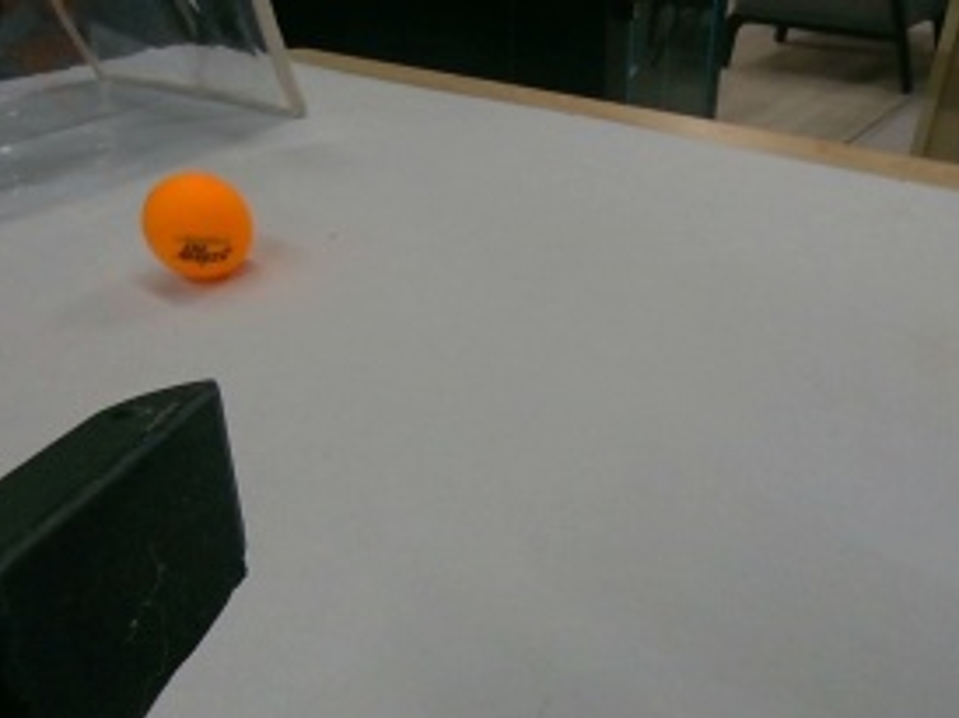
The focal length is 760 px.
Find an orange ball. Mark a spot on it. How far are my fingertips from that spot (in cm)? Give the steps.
Where the fingertips would meet: pixel (618, 478), depth ≈ 11.2 cm
Orange ball: pixel (197, 211), depth ≈ 28.5 cm
Forward = object depth − fingertip depth = 28.5 − 11.2 = 17.3 cm
Right of the fingertips ≈ -14.4 cm
Down from the fingertips ≈ -8.8 cm
Total distance = √(forward² + right² + down²) = √(17.3² + (-14.4)² + (-8.8)²) = 24.2 cm
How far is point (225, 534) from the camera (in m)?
0.08
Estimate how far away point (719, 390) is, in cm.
23.9
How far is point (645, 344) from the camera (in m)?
0.26
